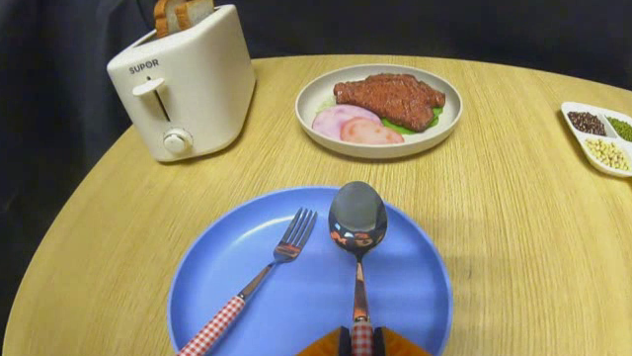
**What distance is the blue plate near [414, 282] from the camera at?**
I'd estimate 21.0 cm.

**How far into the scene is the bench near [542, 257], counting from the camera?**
About 21.0 cm.

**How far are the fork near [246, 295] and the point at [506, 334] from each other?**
About 18.7 cm.

